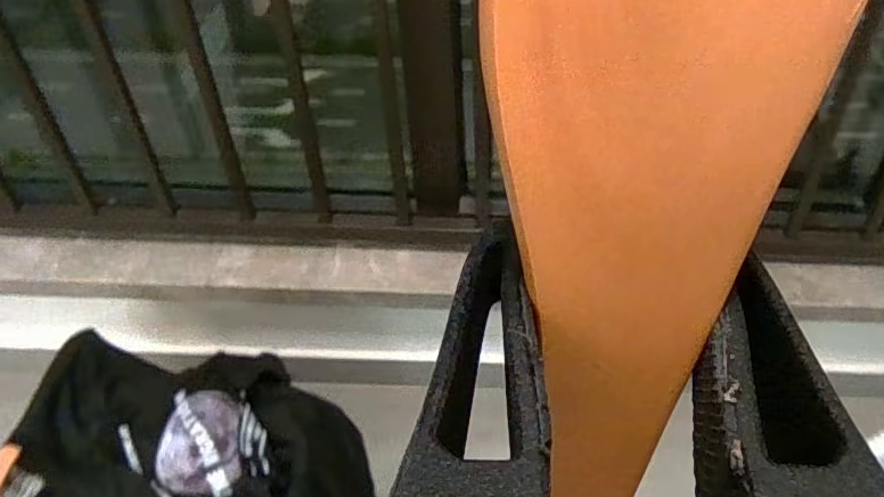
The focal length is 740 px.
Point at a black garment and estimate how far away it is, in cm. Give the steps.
Position in the image: (188, 461)
Edges: (43, 490), (374, 496)
Span in pixels = sqrt((374 - 43)^2 + (496 - 490)^2) = 331 px
Physical span: about 37.2 cm
Depth = focal length * physical span / span in pixels = 740 * 37.2 / 331 = 83.2 cm
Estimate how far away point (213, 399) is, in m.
0.90
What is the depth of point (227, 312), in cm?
122.1
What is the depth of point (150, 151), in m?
1.09
